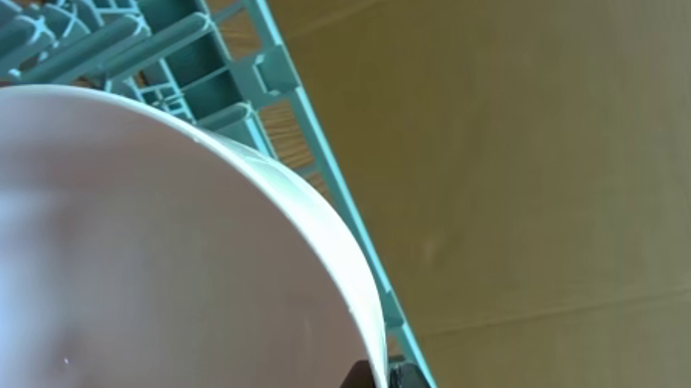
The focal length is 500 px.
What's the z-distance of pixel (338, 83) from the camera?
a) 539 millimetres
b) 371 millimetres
a
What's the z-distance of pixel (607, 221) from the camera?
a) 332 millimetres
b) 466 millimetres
b
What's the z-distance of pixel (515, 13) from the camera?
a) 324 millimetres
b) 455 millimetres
b
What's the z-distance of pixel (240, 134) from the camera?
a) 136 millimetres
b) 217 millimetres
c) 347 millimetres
c
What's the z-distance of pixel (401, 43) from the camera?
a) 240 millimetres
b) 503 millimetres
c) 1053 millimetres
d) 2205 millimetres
b
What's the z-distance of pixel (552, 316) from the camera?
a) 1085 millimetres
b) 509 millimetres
b
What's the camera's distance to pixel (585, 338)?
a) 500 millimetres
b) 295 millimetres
a
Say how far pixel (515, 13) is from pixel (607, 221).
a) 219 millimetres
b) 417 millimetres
a
